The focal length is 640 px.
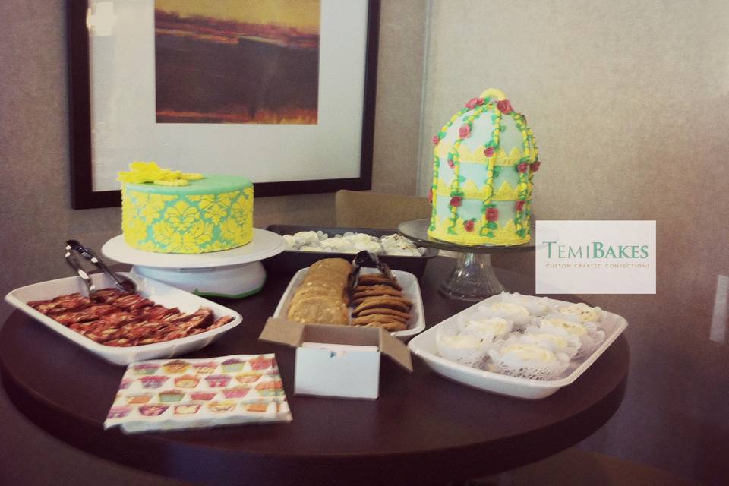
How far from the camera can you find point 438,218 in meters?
1.45

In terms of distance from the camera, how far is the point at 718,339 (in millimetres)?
1881

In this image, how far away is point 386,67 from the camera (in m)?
2.55

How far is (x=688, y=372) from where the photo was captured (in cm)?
196

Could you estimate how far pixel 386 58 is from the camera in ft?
8.34

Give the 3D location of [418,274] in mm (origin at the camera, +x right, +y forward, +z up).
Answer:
(128, 1531, -75)

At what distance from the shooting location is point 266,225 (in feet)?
7.45

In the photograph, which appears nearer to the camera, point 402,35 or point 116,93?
point 116,93

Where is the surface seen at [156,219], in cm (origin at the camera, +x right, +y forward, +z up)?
(-41, 128, 5)

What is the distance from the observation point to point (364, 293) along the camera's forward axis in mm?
1296

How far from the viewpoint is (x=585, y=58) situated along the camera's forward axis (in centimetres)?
211

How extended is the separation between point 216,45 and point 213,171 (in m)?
0.39

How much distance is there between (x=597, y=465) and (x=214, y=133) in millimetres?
1453

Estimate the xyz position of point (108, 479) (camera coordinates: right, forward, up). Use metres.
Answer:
(-0.77, 1.92, -0.71)

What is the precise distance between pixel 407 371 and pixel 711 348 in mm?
1301

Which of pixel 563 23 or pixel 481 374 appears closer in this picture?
pixel 481 374

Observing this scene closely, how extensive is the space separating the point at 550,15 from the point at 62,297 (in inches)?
70.4

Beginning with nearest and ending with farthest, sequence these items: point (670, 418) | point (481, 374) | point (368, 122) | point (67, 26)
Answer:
point (481, 374) → point (67, 26) → point (670, 418) → point (368, 122)

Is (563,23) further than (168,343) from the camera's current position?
Yes

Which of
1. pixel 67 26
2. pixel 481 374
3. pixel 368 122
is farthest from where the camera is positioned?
pixel 368 122

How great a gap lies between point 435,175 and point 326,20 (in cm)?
109

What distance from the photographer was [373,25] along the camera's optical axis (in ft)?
7.95

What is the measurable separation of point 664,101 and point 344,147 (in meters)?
1.11
